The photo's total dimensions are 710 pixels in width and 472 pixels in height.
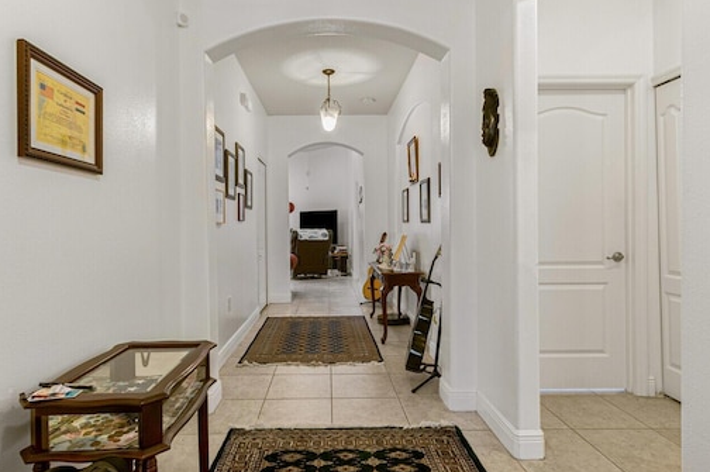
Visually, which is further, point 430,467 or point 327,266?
point 327,266

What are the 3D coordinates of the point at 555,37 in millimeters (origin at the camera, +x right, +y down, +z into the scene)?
(1420, -1415, 3432)

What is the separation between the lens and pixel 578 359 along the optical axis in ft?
11.8

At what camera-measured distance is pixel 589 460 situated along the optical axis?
254 cm

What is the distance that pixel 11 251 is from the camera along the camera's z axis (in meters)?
1.36

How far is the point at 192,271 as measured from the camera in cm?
303

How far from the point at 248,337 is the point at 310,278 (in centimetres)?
615

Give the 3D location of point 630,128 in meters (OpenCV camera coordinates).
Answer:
(1.97, -0.77, 3.51)

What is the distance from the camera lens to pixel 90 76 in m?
1.85

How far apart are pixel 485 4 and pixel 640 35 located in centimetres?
130

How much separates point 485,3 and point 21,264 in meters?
2.86

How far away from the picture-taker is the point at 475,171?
316 centimetres

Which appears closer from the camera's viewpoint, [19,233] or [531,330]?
[19,233]

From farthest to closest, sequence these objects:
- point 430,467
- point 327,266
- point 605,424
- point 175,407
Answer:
point 327,266
point 605,424
point 430,467
point 175,407

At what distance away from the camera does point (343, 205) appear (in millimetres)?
13935

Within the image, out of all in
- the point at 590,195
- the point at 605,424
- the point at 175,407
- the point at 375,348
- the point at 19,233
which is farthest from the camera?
the point at 375,348

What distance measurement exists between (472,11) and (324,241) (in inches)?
333

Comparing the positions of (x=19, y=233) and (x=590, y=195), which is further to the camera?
(x=590, y=195)

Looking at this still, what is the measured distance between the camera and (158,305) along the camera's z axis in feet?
8.56

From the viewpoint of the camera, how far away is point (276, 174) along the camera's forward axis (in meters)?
7.34

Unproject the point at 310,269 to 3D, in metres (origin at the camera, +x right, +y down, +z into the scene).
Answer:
(-1.08, 0.80, 11.39)

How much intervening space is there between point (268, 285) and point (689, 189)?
6547 mm

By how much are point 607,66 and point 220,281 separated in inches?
136
